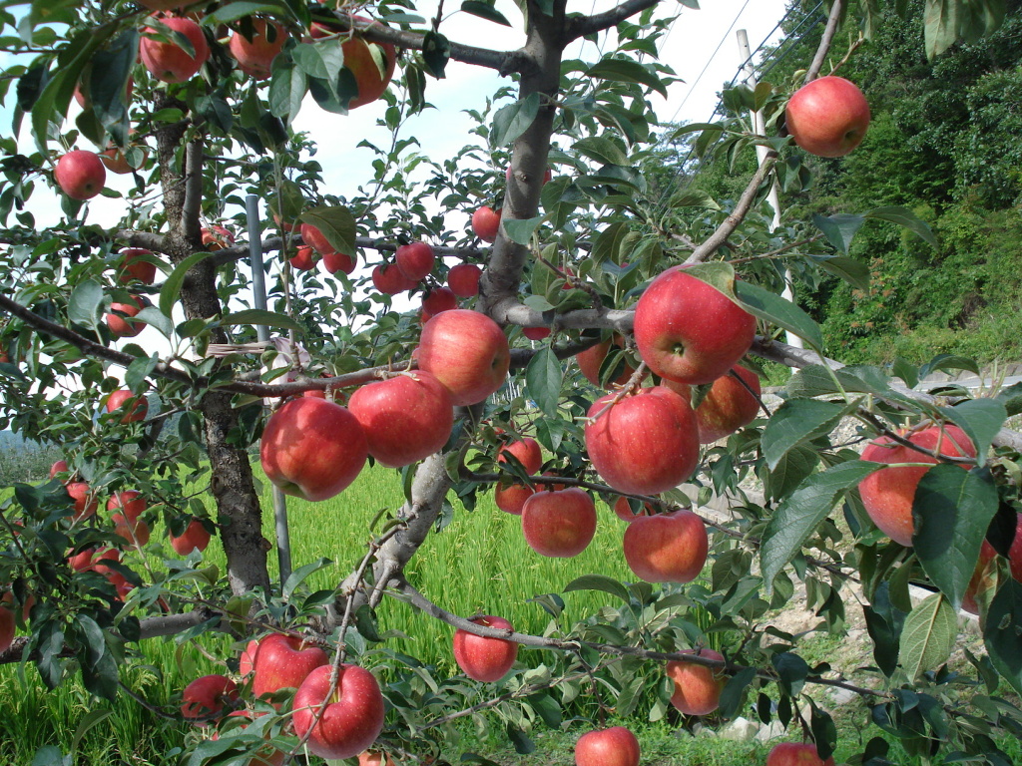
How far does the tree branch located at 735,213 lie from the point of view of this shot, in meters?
Around 0.720 meters
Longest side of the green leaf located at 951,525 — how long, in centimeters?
Around 8.2 centimeters
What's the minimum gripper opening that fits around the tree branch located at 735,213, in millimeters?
Around 13 millimeters
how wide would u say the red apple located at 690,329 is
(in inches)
Around 3.2 inches
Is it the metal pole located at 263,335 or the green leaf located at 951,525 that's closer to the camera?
The green leaf
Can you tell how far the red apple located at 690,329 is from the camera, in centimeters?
Around 65.3 centimeters
